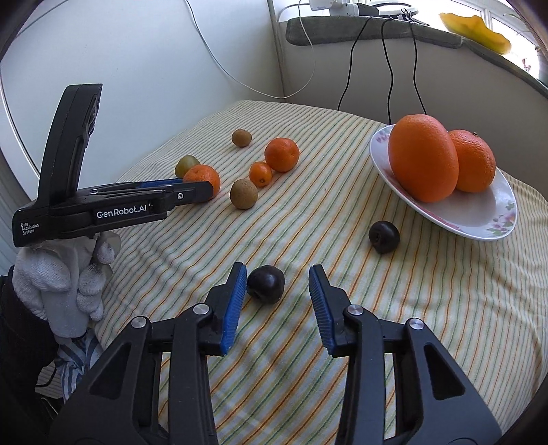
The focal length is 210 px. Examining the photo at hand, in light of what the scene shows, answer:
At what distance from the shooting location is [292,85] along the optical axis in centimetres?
49.8

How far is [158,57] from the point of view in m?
0.253

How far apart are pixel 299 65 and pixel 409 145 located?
0.455 metres

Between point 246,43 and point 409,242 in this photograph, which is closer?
point 409,242

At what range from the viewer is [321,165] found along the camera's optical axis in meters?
0.221

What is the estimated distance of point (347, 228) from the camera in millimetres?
161

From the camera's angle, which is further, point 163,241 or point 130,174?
point 130,174

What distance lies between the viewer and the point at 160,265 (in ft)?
0.515

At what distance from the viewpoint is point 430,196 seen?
0.444ft

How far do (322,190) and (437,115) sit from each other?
1.229 feet

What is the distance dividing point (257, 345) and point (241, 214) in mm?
112

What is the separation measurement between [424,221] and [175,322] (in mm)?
190

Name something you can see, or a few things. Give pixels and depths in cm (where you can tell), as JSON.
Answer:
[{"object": "dark plum", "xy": [266, 284], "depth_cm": 12.0}, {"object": "flowered plate", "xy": [480, 219]}]

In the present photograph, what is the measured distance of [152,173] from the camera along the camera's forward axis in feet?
0.892

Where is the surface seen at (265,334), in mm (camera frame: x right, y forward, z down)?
(-6, 112, 71)

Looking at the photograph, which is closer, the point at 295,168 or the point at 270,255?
the point at 270,255

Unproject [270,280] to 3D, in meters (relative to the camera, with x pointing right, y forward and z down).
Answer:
(-0.003, 0.121, 0.038)

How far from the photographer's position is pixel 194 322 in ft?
0.214
